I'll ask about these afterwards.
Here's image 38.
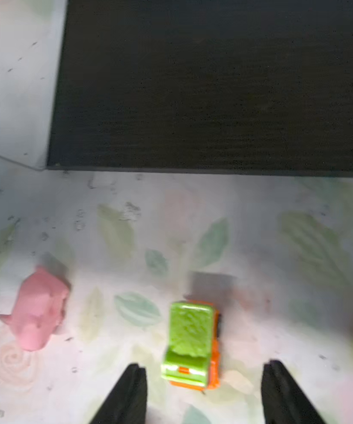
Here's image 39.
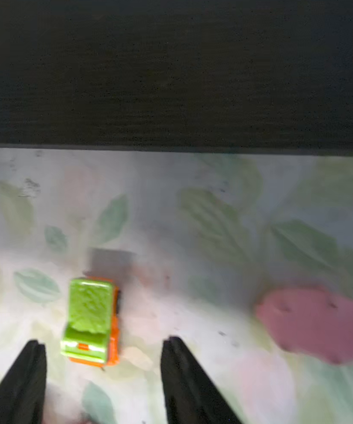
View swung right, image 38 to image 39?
yes
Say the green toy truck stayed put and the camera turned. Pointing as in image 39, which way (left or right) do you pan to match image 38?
left
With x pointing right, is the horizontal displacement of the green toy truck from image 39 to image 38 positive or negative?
positive
